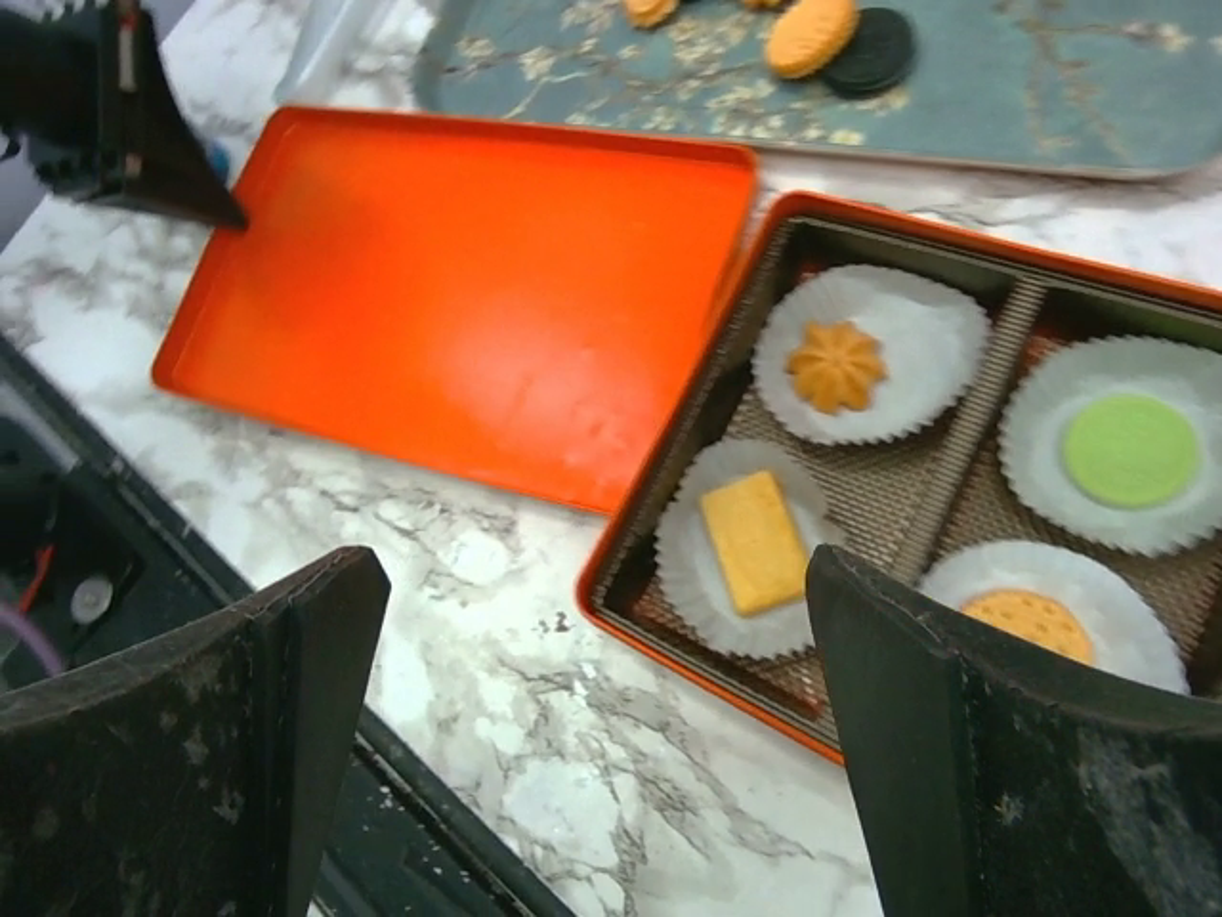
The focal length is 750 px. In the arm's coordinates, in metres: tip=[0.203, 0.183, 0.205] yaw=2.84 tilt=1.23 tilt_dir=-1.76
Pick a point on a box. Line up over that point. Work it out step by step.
Box: pixel (673, 425)
Spot straight below the gripper: (736, 644)
Error right in the picture: about -0.018 m
Error up in the picture: about 0.090 m
Picture right, in the arm's axes = (cos(yaw), sin(yaw)) = (cos(2.84), sin(2.84)) = (-0.955, 0.297)
Picture up, in the arm's axes = (-sin(yaw), cos(yaw)) = (-0.297, -0.955)
Move = error right * picture right + error up * picture up = -0.018 * (-0.955, 0.297) + 0.090 * (-0.297, -0.955) = (-0.010, -0.091) m
Target = tip + move = (0.203, 0.183) + (-0.010, -0.091) = (0.193, 0.092) m
Length of the move = sqrt((-0.010)^2 + (-0.091)^2) = 0.092 m
Already lined up (within 0.02 m)? 0.092 >= 0.02, so no
